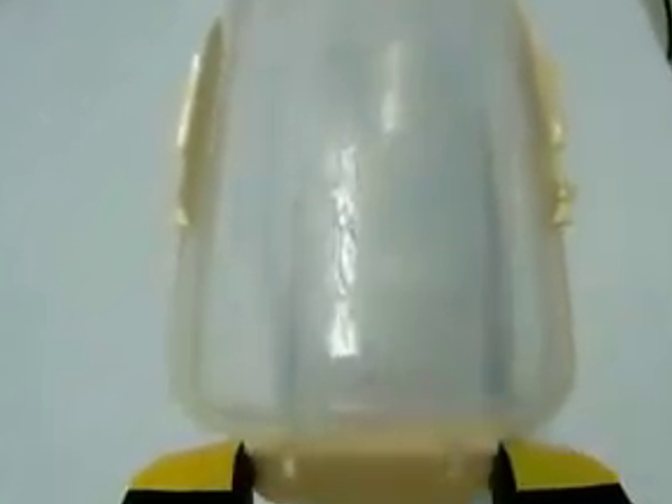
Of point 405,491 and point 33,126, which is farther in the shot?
point 33,126

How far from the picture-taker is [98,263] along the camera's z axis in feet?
0.940

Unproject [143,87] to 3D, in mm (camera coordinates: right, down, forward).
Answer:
(-142, -117, 326)

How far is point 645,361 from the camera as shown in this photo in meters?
0.224

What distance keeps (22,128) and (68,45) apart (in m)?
0.085

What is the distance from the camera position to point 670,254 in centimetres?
23.8

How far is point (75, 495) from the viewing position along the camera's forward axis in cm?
24.3

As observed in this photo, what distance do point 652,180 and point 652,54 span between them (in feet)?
0.347

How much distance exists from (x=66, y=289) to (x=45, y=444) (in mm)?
102

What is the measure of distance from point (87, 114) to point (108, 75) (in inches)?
1.43

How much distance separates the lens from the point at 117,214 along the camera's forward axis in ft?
0.968

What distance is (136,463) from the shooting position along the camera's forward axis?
246 mm

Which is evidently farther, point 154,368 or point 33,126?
point 33,126

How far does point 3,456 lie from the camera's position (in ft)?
0.839

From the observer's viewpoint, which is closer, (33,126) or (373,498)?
(373,498)

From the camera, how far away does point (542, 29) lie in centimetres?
29.6

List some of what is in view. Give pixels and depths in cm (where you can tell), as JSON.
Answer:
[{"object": "yellow side latch", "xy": [552, 156]}, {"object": "container", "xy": [368, 203], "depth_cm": 21.2}]

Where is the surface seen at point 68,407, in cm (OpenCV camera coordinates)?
(-16.4, 9.7, 26.1)
